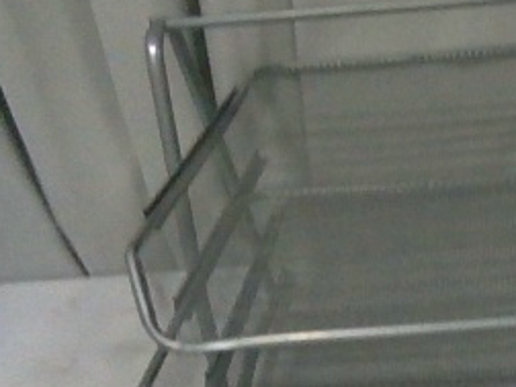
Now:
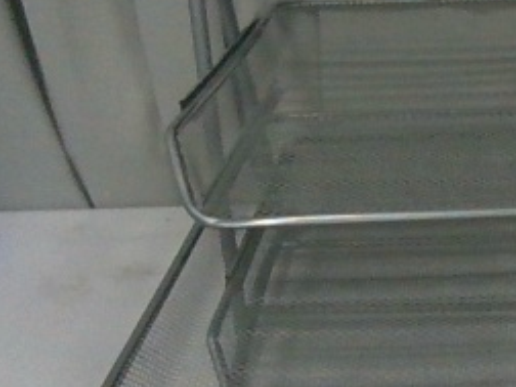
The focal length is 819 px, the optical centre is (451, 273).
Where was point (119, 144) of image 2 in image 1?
[107, 216]
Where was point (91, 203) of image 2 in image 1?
[85, 271]
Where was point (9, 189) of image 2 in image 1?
[1, 264]
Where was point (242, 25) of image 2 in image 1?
[220, 98]
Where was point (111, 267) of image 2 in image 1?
[103, 344]
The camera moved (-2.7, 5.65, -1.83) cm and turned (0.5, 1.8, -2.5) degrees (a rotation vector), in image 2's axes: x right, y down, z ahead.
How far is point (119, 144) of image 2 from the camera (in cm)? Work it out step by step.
In image 1: (107, 216)
Lens distortion: small
Without the rotation = (107, 216) rotated by (-0.5, -1.8, 2.5) degrees = (79, 207)
Shift in y = 207 - 144 = 63 px
Pixels from centre = 207 - 273 = -66 px
Depth = (focal length * move down - pixels from centre * move ahead) / shift = (819 * 5.65 - (-66) * (-1.83)) / 63 = (4627.35 - 120.78) / 63 = 4506.57 / 63 = 71.5 cm
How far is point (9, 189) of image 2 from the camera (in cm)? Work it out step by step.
In image 1: (1, 264)
Lens distortion: small
Without the rotation = (1, 264) rotated by (-0.5, -1.8, 2.5) degrees = (-32, 251)
Shift in y = 251 - 189 = 62 px
Pixels from centre = 251 - 273 = -22 px
Depth = (focal length * move down - pixels from centre * move ahead) / shift = (819 * 5.65 - (-22) * (-1.83)) / 62 = (4627.35 - 40.26) / 62 = 4587.09 / 62 = 74.0 cm
